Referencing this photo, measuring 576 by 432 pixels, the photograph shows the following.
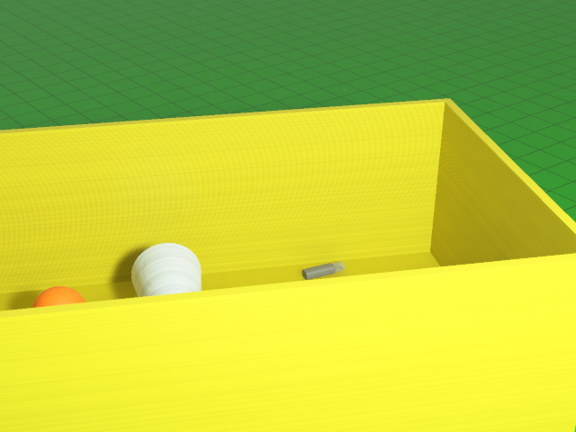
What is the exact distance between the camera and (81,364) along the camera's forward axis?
815 mm

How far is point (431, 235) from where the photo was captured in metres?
1.306

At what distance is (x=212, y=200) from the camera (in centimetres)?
120.9

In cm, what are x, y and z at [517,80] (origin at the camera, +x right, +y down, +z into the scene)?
(45.5, -26.8, 192.8)

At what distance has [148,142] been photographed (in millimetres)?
1154

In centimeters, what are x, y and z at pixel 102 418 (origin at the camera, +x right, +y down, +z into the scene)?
(-16.4, 17.9, 84.6)

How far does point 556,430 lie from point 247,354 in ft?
1.121

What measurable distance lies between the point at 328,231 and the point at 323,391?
16.06 inches

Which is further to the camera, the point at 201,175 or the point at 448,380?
the point at 201,175

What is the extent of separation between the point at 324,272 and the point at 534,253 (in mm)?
322

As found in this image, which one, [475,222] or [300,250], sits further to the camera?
[300,250]

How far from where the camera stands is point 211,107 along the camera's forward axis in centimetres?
178.0

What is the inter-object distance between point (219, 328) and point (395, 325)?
160 millimetres

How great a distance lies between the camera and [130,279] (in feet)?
4.057

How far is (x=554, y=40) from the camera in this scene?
216.1 centimetres

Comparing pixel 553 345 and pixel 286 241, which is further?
pixel 286 241

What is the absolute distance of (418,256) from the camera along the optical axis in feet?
4.289
